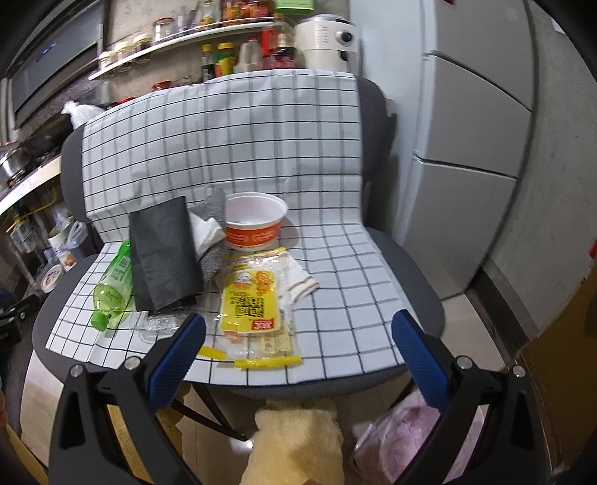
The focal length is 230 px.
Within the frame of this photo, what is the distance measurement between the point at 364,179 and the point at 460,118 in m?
0.301

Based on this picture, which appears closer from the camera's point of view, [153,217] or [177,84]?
[153,217]

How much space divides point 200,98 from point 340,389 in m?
0.559

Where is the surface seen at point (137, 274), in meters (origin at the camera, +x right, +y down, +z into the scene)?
(-0.235, 0.034, 0.279)

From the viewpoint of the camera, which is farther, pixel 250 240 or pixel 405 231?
pixel 405 231

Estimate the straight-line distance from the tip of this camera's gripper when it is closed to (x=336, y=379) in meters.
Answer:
0.170

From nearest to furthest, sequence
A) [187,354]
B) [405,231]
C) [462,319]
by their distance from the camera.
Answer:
1. [187,354]
2. [405,231]
3. [462,319]

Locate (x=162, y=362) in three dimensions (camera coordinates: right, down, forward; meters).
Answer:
(-0.051, 0.042, 0.068)

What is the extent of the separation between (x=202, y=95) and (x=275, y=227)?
0.323 meters

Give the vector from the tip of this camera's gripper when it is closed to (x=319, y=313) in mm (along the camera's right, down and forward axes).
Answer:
(30, 53, 188)

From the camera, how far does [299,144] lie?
439mm

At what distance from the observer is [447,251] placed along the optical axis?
65.8 cm

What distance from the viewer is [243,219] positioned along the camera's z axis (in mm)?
504

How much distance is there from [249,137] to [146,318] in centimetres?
38.4

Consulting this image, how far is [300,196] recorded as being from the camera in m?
0.492

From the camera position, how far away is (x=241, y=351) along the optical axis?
268mm

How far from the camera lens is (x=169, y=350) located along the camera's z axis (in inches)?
2.97

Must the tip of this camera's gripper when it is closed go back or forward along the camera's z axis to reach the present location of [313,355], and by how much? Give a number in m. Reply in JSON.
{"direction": "forward", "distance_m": 0.136}

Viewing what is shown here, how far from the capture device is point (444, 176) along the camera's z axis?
47.3 centimetres

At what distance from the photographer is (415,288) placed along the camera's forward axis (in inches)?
13.55

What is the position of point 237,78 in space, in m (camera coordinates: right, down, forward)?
(-0.126, -0.365, 0.374)

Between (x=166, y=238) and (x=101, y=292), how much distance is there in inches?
6.27

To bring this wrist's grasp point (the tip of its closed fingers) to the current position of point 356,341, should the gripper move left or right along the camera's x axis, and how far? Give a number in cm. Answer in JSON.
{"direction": "right", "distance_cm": 7.6}

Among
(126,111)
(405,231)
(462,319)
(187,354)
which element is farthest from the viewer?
(462,319)

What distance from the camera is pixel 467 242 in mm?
650

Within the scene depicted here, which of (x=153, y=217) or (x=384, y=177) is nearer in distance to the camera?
(x=153, y=217)

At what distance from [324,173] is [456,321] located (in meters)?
0.839
